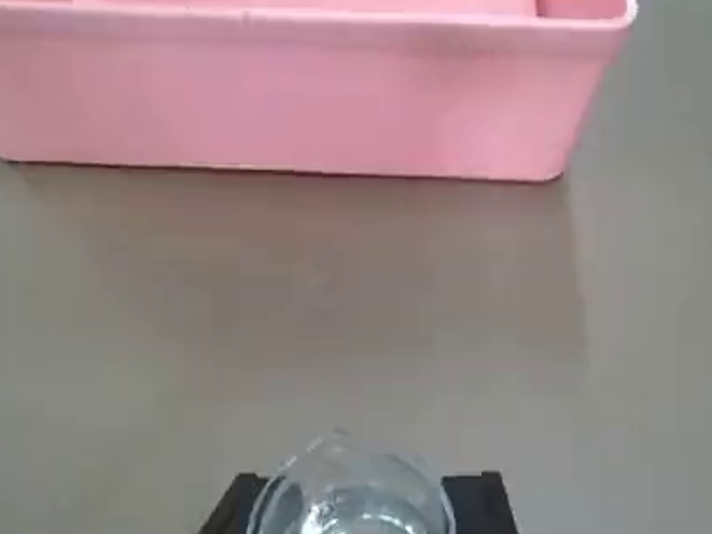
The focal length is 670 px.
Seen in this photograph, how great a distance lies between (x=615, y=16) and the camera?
0.276 m

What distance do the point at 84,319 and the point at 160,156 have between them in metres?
0.092

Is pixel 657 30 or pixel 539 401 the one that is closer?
pixel 539 401

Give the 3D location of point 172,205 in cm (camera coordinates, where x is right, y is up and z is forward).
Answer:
(-9.2, 3.1, 34.8)

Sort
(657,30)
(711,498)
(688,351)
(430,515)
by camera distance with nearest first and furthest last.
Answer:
(430,515) < (711,498) < (688,351) < (657,30)

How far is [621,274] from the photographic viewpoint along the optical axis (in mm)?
311

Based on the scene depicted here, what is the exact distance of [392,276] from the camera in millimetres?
317

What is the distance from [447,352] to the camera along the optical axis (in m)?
0.292

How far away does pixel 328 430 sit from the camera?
0.903 ft

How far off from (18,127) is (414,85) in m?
0.195

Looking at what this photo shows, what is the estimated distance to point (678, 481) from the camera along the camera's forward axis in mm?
254

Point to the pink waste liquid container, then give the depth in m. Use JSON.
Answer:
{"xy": [284, 44], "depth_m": 0.279}

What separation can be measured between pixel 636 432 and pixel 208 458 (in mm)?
175

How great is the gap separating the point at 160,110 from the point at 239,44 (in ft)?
0.198

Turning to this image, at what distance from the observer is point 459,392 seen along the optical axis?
0.281 metres

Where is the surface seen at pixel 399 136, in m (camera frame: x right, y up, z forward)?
(0.021, 0.062, 0.322)

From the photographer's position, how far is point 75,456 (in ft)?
0.903

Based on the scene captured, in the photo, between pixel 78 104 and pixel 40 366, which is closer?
pixel 40 366
